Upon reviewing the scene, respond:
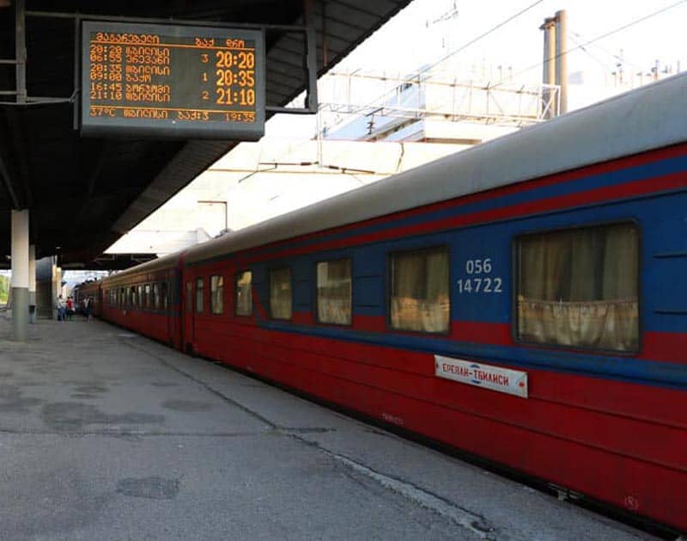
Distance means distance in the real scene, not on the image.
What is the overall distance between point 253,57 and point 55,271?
149 feet

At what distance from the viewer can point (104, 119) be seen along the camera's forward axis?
7.77 m

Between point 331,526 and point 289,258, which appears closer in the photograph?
point 331,526

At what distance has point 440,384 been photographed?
6.11 metres

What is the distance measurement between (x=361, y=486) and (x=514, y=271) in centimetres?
199

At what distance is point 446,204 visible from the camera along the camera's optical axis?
603cm

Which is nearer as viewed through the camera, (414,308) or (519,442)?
(519,442)

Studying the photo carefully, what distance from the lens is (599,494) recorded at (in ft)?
14.4

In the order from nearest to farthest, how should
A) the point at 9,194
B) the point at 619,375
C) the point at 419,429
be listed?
the point at 619,375
the point at 419,429
the point at 9,194

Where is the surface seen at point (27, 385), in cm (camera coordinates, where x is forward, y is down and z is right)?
(1130, 183, -502)

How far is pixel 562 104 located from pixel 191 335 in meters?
17.6

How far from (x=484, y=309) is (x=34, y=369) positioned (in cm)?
1104

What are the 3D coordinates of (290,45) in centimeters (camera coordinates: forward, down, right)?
(1008, -319, -75)

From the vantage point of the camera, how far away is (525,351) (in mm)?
5090

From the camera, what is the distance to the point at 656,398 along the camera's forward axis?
402 cm

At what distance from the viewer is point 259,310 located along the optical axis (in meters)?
11.0

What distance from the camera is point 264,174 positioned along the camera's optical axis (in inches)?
1344

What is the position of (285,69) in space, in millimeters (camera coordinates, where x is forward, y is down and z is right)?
(11016, -3115, -898)

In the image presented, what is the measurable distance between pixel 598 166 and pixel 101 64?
5.67 m

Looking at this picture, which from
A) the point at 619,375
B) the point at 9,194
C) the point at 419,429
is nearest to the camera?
the point at 619,375

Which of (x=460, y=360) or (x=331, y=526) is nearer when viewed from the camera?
(x=331, y=526)

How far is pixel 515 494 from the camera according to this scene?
512 centimetres

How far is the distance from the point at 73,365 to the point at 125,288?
1467 centimetres
